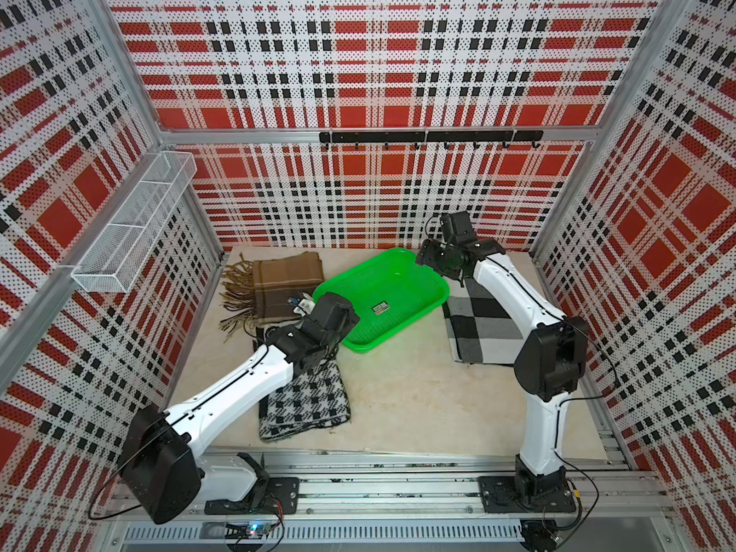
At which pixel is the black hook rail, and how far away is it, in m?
(508, 138), 0.905 m
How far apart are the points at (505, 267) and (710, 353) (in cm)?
44.1
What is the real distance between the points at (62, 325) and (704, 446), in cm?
126.4
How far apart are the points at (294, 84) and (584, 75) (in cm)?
71.1
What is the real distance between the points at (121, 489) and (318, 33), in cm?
112.5
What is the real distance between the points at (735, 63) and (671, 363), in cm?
58.5
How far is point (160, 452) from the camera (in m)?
0.397
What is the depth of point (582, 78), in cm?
83.0
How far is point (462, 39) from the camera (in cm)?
76.3
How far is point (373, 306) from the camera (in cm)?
107.3
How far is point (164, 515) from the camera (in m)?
0.417
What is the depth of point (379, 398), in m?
0.899
